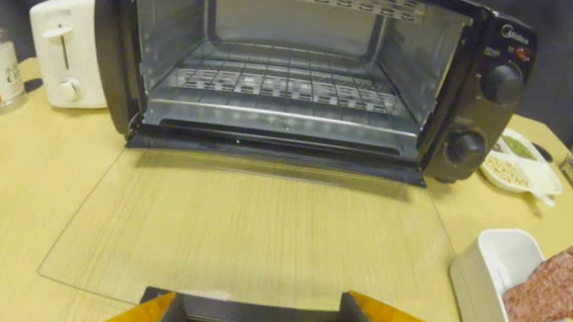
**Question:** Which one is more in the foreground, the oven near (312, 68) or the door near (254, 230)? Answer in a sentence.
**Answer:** The door is nearer the lens.

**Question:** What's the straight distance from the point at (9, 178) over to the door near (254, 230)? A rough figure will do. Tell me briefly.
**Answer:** 26 cm or so.

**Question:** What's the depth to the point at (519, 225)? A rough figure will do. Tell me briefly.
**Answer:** Approximately 27 cm.

